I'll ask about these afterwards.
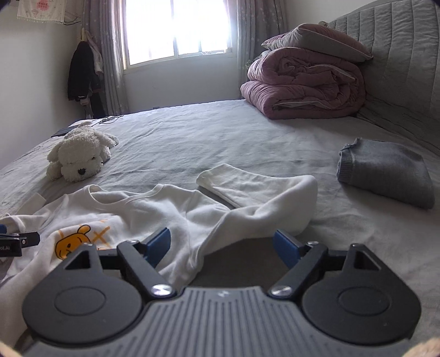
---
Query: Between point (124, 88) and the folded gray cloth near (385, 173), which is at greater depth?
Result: Point (124, 88)
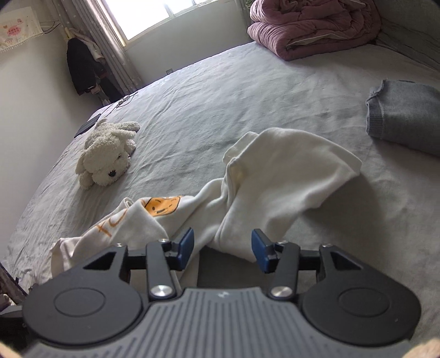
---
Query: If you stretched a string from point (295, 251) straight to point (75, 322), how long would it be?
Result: About 0.09 meters
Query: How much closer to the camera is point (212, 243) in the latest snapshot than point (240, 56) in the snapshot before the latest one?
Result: 1.71 meters
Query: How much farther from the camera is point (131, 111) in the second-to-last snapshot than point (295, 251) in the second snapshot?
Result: 2.27 meters
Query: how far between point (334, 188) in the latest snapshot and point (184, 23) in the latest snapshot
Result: About 2.45 meters
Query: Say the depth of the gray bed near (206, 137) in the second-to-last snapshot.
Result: About 0.60 meters
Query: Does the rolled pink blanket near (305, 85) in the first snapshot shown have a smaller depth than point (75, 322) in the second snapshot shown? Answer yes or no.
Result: No
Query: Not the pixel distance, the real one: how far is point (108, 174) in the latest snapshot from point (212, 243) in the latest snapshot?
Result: About 0.38 meters
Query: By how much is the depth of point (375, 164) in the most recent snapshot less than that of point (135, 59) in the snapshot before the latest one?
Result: 1.93 meters
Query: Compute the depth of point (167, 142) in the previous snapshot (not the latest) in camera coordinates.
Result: About 0.60 meters
